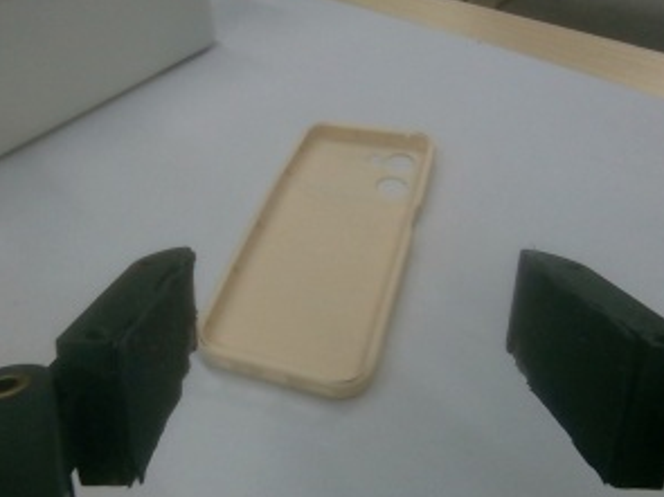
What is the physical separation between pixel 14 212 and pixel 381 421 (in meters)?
0.25

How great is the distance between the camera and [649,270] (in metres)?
0.23

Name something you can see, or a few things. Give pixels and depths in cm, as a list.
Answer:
- tan phone case (325, 257): 25.0 cm

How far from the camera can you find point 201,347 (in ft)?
0.71

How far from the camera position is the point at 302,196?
280mm

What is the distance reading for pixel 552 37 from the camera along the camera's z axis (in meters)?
0.41

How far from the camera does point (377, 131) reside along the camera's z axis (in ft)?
0.99

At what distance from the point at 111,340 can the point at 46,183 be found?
29.1 centimetres

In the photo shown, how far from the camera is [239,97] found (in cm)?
35.2

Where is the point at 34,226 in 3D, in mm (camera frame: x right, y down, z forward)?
(-176, -13, 280)

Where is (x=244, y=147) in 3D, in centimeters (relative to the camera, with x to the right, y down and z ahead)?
(-5.7, -6.6, 31.4)

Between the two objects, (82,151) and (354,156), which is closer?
(354,156)

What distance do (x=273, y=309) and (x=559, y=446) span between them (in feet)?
0.42

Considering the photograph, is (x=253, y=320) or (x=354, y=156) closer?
(x=253, y=320)

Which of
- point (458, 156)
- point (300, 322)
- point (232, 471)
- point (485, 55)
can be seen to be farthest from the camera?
point (485, 55)

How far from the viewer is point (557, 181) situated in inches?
10.78

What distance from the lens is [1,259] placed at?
265 millimetres

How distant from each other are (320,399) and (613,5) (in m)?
2.11
